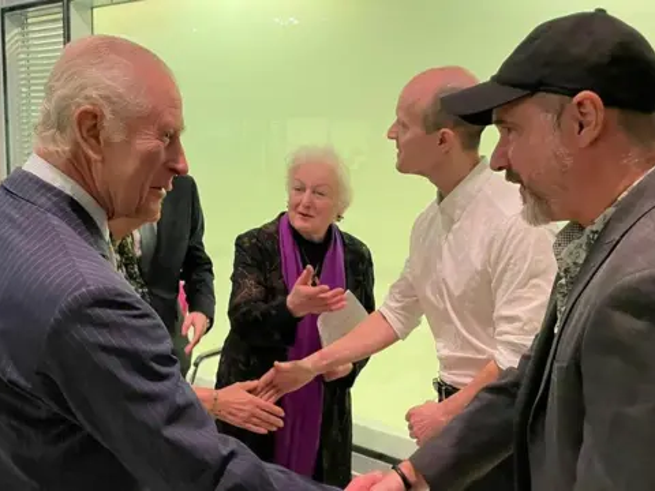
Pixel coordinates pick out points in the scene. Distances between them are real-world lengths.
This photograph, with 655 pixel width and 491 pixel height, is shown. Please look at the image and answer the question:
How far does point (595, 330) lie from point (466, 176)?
100 centimetres

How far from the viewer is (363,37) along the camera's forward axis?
4320mm

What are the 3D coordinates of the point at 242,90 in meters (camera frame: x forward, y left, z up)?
(4.80, 0.57, 1.03)

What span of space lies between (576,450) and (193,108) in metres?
4.31

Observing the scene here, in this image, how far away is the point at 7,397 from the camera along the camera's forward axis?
3.26 ft

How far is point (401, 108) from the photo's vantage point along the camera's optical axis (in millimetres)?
1906

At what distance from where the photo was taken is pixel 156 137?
1.11 metres

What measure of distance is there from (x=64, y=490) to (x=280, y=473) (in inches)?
12.4

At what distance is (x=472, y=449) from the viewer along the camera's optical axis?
4.48 feet

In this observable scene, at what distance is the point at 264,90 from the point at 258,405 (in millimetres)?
3005

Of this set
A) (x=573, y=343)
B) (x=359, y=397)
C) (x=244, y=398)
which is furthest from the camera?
(x=359, y=397)

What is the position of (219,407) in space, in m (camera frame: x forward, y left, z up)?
(2.11, 0.32, -0.47)

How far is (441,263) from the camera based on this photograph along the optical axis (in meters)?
1.88

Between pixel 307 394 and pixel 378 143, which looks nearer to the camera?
pixel 307 394

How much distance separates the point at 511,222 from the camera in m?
1.73

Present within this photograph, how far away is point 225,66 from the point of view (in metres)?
4.83

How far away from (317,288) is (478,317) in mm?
516

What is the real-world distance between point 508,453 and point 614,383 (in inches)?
21.8

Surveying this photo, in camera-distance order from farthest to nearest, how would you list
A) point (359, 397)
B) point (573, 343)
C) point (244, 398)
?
1. point (359, 397)
2. point (244, 398)
3. point (573, 343)

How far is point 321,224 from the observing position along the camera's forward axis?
2352 millimetres

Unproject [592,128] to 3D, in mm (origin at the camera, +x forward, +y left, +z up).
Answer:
(1028, -375, 165)

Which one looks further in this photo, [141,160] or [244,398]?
[244,398]

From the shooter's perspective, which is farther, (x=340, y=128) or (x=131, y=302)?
(x=340, y=128)
